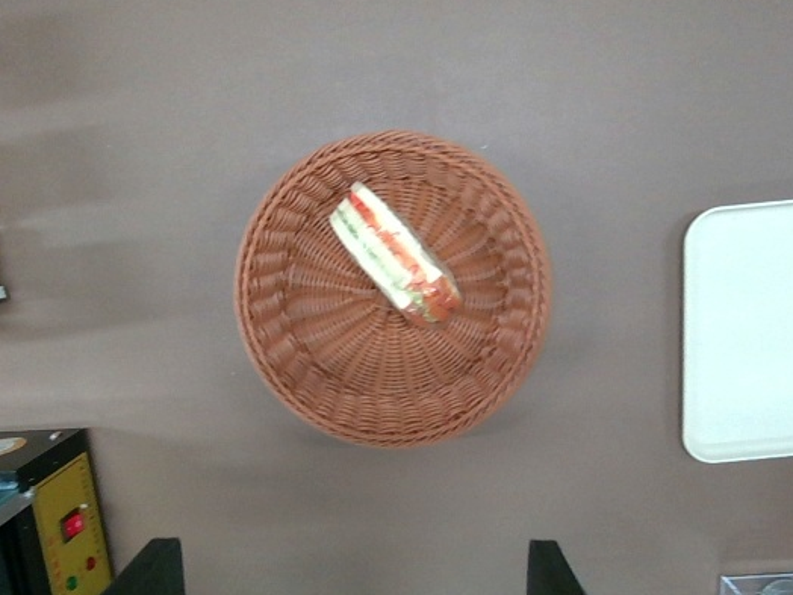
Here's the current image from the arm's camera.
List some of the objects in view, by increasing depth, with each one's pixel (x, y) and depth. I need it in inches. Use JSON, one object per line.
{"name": "clear plastic food package", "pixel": [382, 244], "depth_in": 19.6}
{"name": "brown wicker basket", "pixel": [318, 332], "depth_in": 23.5}

